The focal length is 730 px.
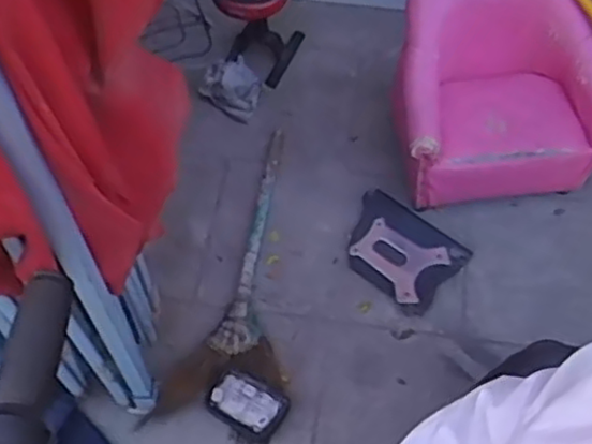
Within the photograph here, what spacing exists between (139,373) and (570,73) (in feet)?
3.81

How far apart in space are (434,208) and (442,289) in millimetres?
218

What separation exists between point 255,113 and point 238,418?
80.5cm

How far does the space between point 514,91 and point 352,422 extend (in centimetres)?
83.9

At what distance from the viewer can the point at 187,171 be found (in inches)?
67.72

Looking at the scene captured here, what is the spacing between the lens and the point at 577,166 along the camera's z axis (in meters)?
1.69

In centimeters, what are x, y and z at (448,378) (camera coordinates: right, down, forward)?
(32.9, 33.6, 156.4)

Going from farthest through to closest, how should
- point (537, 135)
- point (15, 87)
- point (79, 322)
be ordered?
point (537, 135), point (79, 322), point (15, 87)

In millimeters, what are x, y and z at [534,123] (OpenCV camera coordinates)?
(557, -229, 1680)

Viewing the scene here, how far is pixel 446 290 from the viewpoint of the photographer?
165.7 cm

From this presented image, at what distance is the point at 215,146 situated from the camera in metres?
1.80

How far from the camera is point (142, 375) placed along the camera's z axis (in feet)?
4.57

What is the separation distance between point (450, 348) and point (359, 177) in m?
0.48

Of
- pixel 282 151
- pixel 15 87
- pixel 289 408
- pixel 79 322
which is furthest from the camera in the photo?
pixel 282 151

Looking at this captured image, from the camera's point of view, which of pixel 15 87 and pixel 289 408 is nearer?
pixel 15 87

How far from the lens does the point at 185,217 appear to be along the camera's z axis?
5.583 feet

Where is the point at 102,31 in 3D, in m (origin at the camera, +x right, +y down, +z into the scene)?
(-0.210, -0.208, 0.814)

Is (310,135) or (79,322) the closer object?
(79,322)

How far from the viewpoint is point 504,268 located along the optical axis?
1.71 metres

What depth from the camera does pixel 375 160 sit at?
1.86 meters

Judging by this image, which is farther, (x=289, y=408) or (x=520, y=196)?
(x=520, y=196)

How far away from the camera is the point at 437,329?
1623 mm

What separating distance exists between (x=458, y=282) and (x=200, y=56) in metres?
0.98
